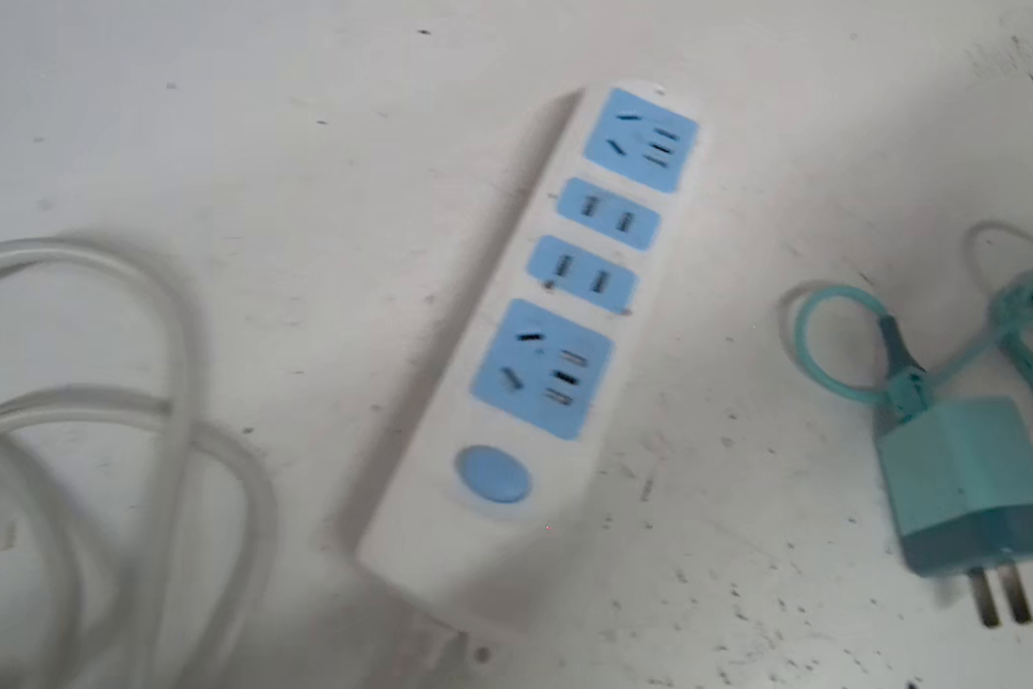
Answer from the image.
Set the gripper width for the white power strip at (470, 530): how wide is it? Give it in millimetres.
49 millimetres
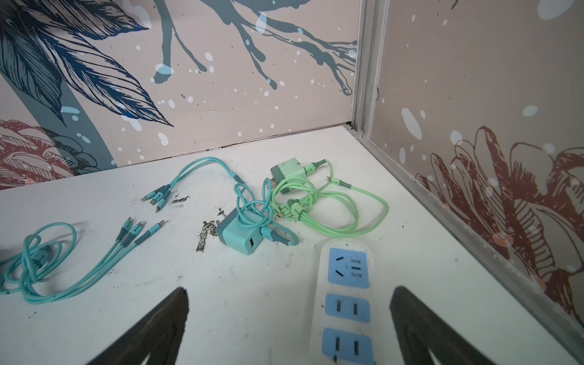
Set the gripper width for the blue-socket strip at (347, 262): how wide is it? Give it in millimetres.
35 millimetres
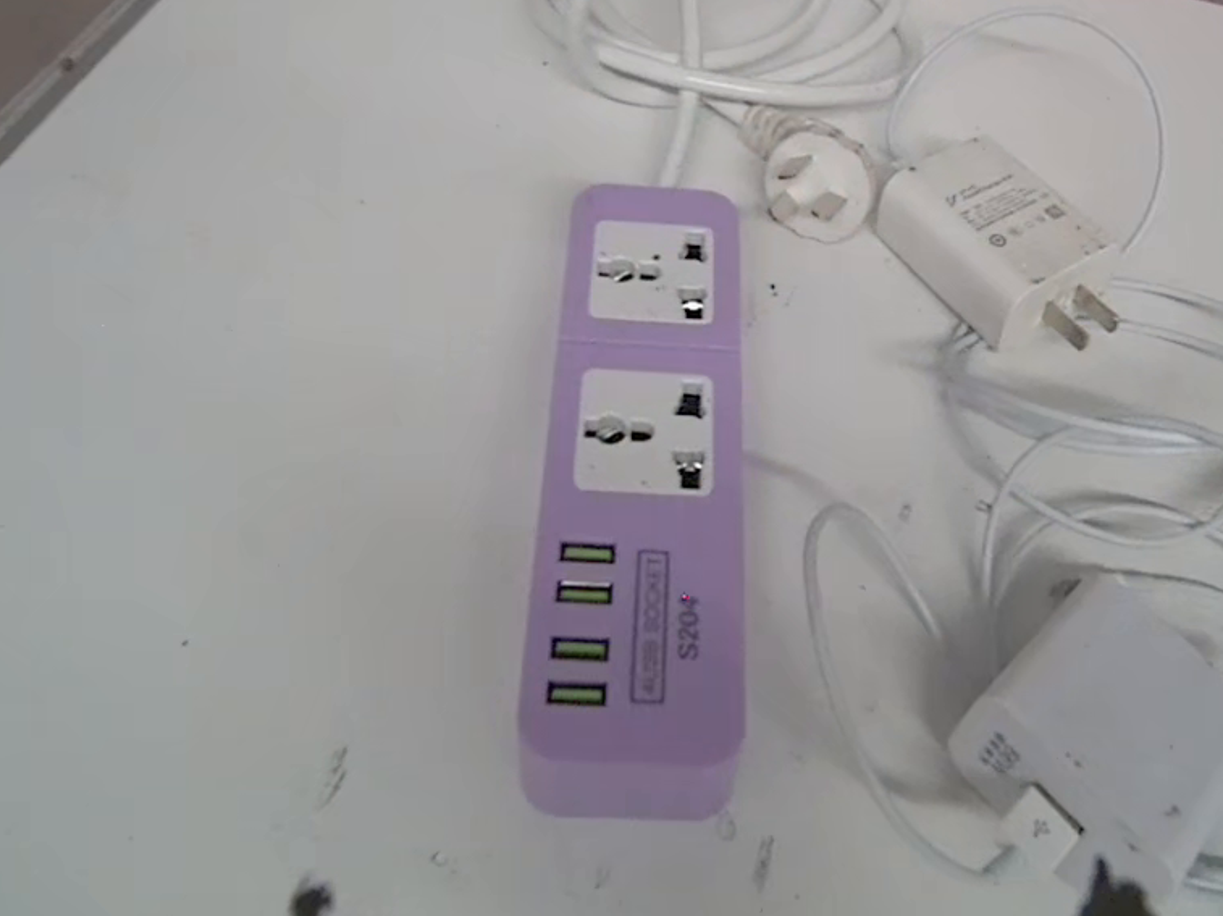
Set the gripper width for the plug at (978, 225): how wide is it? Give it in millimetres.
47 millimetres
